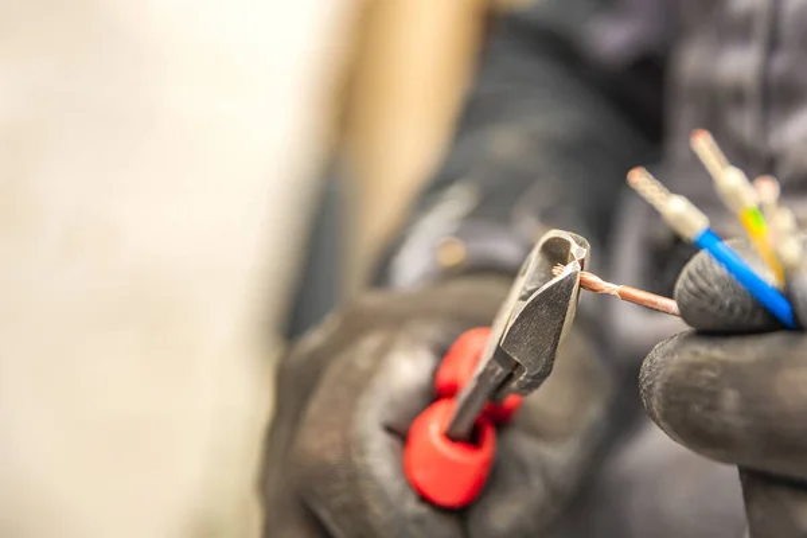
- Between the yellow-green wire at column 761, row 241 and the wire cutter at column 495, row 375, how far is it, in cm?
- 8 cm
